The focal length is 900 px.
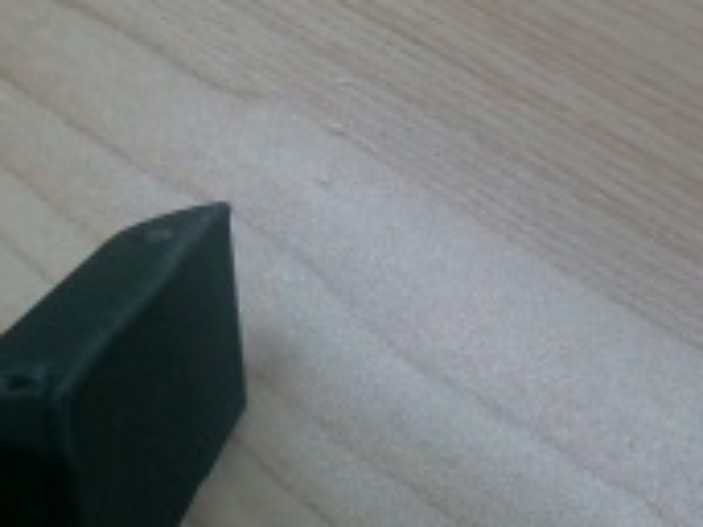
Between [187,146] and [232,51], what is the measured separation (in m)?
0.016

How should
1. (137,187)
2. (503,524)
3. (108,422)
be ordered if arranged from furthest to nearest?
1. (137,187)
2. (503,524)
3. (108,422)

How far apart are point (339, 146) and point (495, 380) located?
0.124 feet

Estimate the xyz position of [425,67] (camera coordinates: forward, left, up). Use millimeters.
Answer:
(122, -10, 27)

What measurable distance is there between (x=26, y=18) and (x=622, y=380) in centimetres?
9.8

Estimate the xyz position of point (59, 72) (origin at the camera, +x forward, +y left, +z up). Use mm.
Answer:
(131, 40, 27)

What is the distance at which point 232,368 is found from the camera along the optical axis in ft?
0.320

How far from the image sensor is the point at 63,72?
0.428ft

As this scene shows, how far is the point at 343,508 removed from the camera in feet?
0.325

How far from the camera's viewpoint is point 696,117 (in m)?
0.112

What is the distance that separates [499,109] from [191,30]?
0.151 ft

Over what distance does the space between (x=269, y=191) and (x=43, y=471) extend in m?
0.057

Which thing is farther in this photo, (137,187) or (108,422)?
(137,187)

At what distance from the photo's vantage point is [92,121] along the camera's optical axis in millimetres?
126

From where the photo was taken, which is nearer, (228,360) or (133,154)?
(228,360)

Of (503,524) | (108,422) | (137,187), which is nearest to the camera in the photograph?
(108,422)

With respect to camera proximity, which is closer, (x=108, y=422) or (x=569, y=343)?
(x=108, y=422)

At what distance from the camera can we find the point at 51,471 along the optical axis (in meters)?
0.066

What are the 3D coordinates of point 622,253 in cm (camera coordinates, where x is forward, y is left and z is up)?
(10.6, -3.3, 0.1)

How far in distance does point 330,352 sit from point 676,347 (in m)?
0.040

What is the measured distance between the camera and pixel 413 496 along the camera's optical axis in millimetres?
98

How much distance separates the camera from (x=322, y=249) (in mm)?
113

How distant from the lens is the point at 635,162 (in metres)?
0.111
